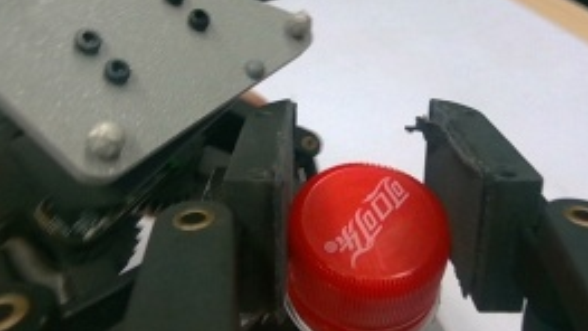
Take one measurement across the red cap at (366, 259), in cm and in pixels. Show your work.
True size ≈ 2.6 cm
Edge pixels: (290, 257), (446, 263)
Apparent size = sqrt((446 - 290)^2 + (263 - 257)^2) = 156 px
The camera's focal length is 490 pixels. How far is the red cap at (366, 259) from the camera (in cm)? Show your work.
Distance = focal length * true size / apparent size = 490 * 2.6 / 156 = 8.2 cm
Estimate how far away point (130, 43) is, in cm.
9.1
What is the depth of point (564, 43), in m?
0.486
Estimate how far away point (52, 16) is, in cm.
8.5
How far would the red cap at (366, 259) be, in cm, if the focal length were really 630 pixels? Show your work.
Distance = focal length * true size / apparent size = 630 * 2.6 / 156 = 10.5 cm
